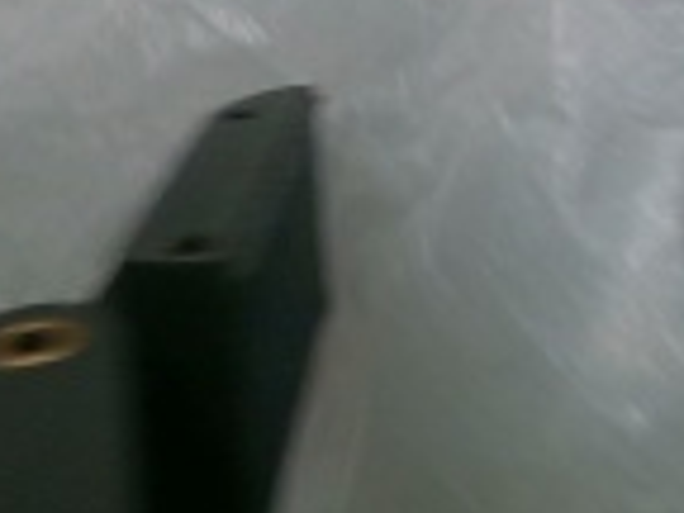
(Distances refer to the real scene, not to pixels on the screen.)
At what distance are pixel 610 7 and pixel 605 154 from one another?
20 mm

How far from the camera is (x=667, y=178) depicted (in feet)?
0.339

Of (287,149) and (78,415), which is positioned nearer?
(78,415)

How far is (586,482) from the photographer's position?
9.8cm

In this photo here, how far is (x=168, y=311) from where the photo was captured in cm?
7.9

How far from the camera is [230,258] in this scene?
0.254ft

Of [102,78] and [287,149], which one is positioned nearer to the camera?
[287,149]

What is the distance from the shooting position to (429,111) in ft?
0.364

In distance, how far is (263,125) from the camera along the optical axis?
10.0 cm

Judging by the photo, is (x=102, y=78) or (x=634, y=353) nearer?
(x=634, y=353)

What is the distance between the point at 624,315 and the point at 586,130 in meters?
0.019

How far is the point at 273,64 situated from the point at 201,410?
5.3cm

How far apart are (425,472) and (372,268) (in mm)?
22

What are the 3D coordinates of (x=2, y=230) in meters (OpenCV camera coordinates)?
(-0.039, -0.003, 0.129)

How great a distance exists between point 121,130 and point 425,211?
0.041 metres

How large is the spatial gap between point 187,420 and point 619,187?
49 mm

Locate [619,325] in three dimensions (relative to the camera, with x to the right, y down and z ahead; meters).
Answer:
(0.027, 0.007, 0.099)

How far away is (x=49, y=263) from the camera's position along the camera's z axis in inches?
4.98

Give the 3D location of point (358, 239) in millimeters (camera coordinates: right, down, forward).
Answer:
(2, -2, 110)

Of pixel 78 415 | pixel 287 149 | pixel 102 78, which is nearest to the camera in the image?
pixel 78 415

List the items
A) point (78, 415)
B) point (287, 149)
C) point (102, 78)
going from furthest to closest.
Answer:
point (102, 78)
point (287, 149)
point (78, 415)

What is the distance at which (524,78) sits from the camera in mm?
107

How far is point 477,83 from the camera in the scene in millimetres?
110
